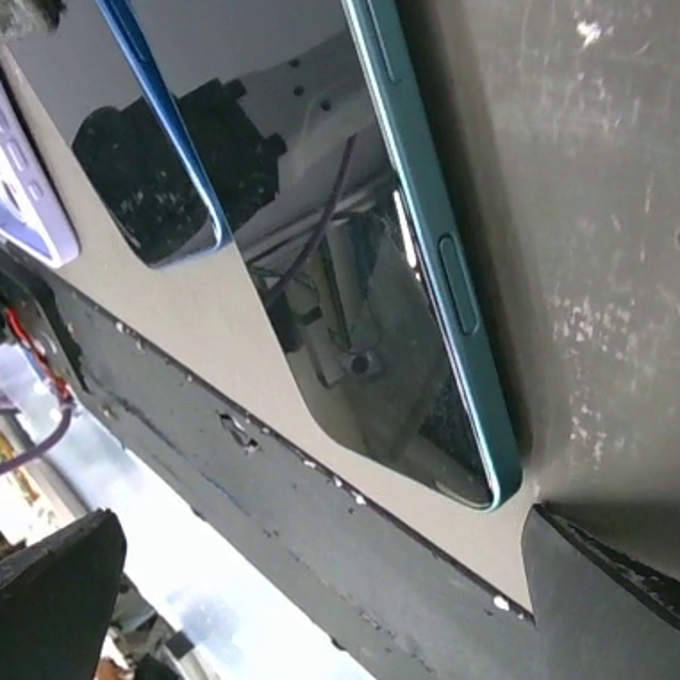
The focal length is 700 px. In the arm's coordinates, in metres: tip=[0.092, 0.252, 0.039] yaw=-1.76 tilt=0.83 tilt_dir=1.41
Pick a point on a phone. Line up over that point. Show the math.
Phone: at (290, 90)
Where the gripper would land: (407, 458)
Gap right in the image ~ -0.033 m
Gap up in the image ~ 0.073 m
Image right, in the arm's axes = (cos(yaw), sin(yaw)) = (cos(-1.76), sin(-1.76)) = (-0.188, -0.982)
Image up, in the arm's axes = (-sin(yaw), cos(yaw)) = (0.982, -0.188)
Move = gap right * image right + gap up * image up = -0.033 * (-0.188, -0.982) + 0.073 * (0.982, -0.188) = (0.078, 0.019) m
New position = tip + move = (0.092, 0.252) + (0.078, 0.019) = (0.170, 0.271) m
Distance to move = sqrt(0.078**2 + 0.019**2) = 0.080 m
Lined up already (within 0.02 m)? 0.080 >= 0.02, so no
